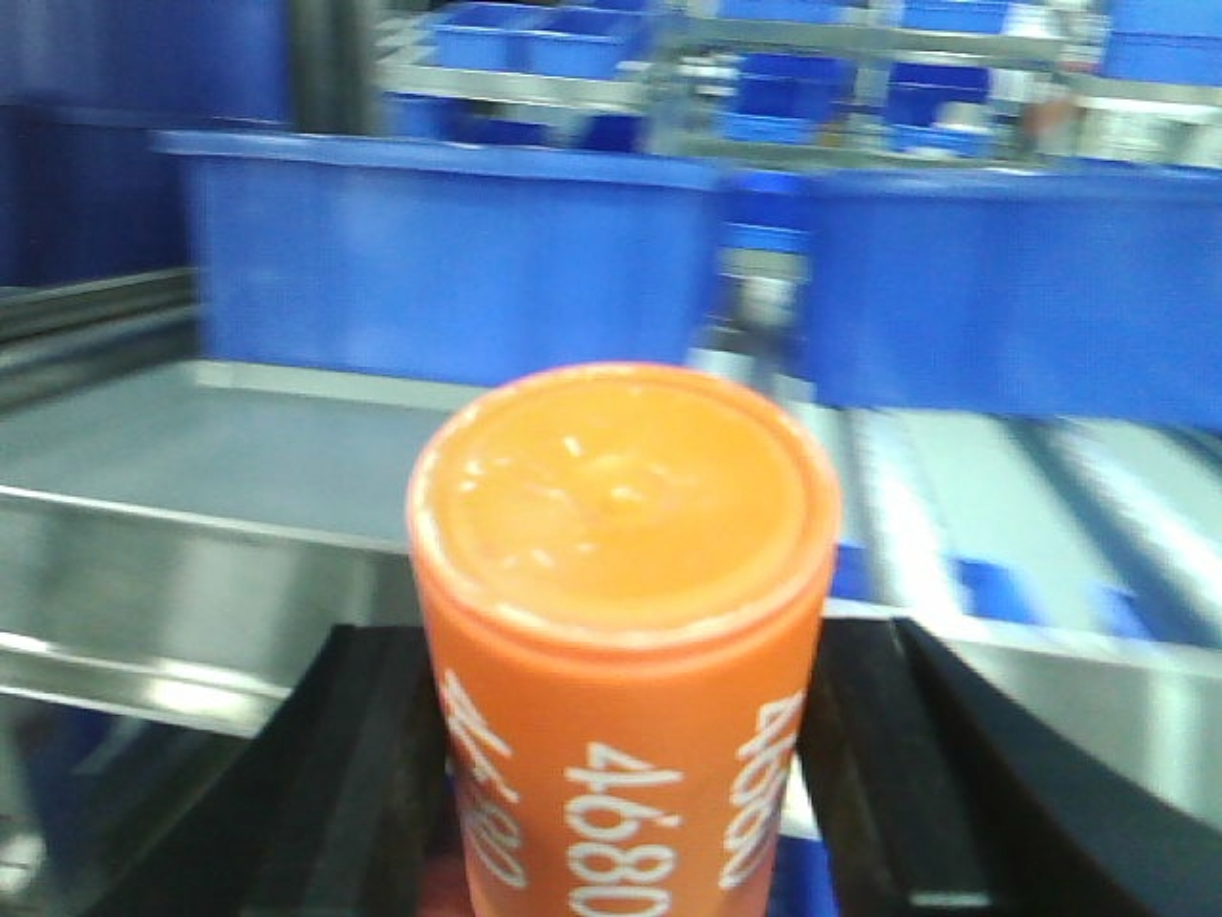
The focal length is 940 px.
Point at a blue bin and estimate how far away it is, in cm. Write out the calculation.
Position in the image: (482, 266)
Endpoints: (195, 247), (715, 279)
Size in pixels = √((715 - 195)² + (279 - 247)²) = 521 px
True size ≈ 33.6 cm
Distance from the camera = focal length × true size / size in pixels = 940 × 33.6 / 521 = 60.6 cm
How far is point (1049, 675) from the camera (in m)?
0.335
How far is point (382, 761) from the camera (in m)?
0.088
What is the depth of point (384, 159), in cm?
56.2
